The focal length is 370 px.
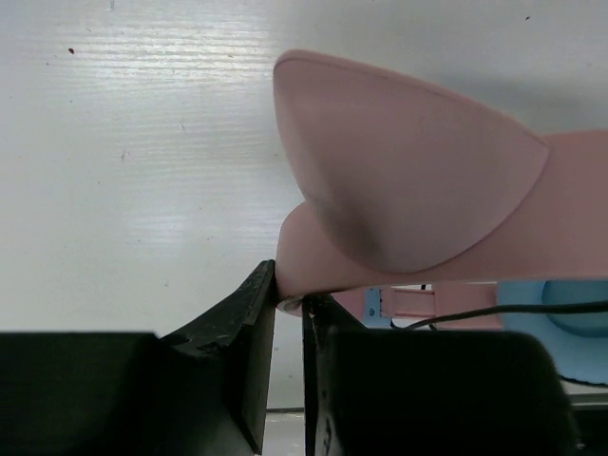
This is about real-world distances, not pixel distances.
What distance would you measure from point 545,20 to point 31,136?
356mm

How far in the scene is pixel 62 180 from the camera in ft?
0.901

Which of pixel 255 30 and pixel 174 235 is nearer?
pixel 255 30

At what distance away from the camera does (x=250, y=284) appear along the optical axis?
12.1cm

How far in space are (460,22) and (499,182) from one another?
0.704ft

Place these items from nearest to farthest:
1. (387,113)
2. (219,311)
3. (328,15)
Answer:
1. (387,113)
2. (219,311)
3. (328,15)

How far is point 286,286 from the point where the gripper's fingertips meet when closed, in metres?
0.029

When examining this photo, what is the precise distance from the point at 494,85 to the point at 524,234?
0.738 ft

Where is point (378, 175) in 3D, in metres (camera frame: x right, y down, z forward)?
(0.015, -0.012, 0.078)

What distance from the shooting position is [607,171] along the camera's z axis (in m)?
0.072

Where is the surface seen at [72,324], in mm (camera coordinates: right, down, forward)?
(-209, 84, 333)

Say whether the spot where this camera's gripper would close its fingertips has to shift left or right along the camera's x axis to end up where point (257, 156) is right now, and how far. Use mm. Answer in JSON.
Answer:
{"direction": "left", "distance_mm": 28}

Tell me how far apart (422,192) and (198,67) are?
0.217 meters

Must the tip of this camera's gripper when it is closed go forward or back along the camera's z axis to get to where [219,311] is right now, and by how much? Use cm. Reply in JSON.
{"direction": "back", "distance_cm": 5.2}

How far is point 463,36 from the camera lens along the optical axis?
0.794 feet

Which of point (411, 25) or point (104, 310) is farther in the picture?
point (104, 310)

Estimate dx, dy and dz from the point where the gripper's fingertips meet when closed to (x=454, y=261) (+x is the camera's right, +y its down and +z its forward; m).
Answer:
(0.039, -0.010, -0.069)

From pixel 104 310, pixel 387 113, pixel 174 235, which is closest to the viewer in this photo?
pixel 387 113

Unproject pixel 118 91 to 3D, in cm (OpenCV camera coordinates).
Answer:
(-12.5, -9.4, 25.0)

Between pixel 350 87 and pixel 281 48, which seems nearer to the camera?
pixel 350 87

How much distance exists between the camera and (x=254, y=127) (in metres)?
0.263

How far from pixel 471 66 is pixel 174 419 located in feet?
0.907

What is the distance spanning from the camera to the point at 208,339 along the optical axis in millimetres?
77

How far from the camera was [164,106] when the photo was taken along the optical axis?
0.255 metres

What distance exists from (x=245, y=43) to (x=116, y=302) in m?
0.239

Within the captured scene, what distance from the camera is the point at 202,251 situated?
305 millimetres

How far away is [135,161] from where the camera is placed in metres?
0.271
